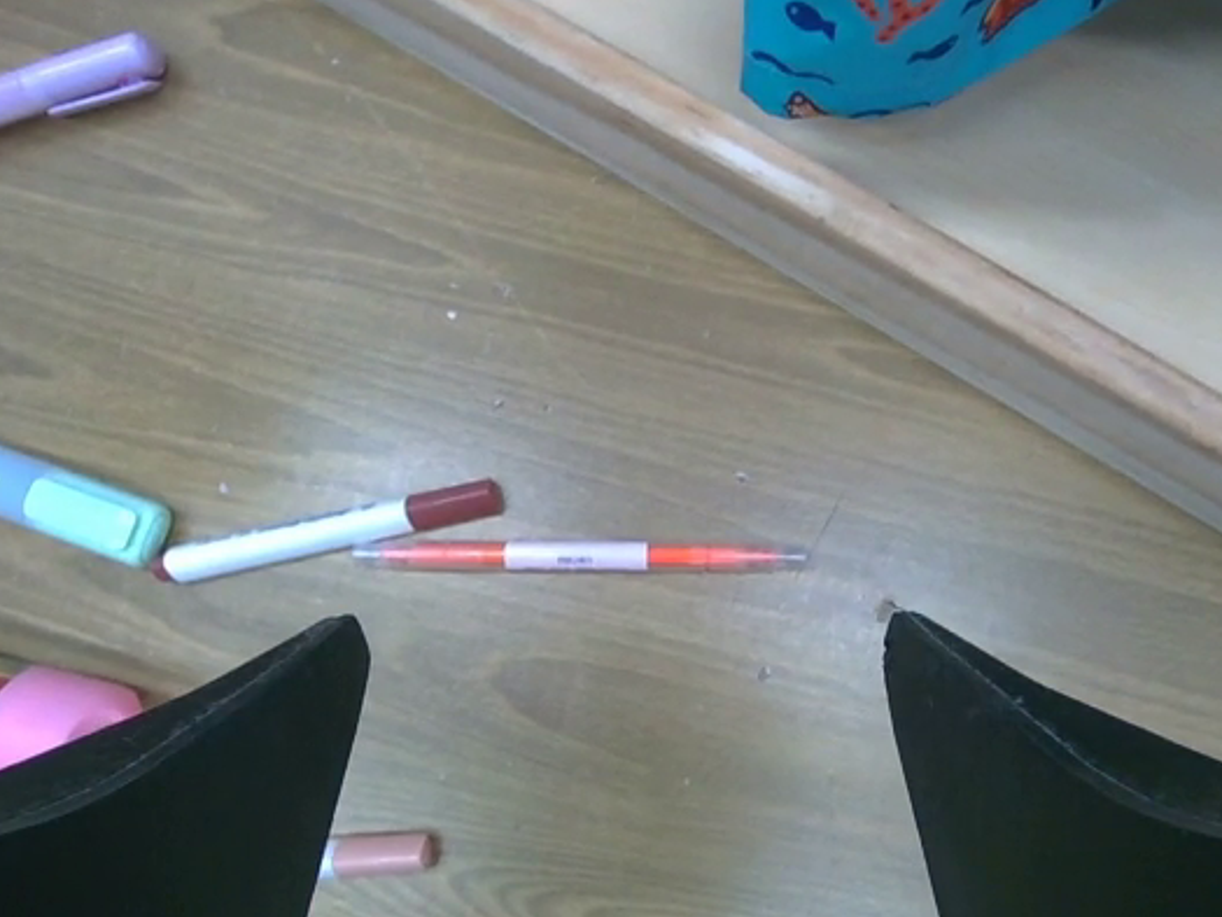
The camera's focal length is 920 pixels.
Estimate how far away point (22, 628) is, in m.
0.326
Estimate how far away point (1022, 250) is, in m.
0.323
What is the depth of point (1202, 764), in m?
0.085
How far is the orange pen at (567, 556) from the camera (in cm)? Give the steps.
Actual size: about 15.6 cm
Opposite edges: (355, 556), (808, 556)
Size in pixels = 808 - 355 = 453 px
Depth = focal length * actual size / size in pixels = 920 * 15.6 / 453 = 31.7 cm
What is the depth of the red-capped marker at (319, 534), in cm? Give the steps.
Actual size: about 12.9 cm
Opposite edges: (152, 570), (501, 496)
Size in pixels = sqrt((501 - 152)^2 + (570 - 496)^2) = 357 px
Depth = focal length * actual size / size in pixels = 920 * 12.9 / 357 = 33.2 cm
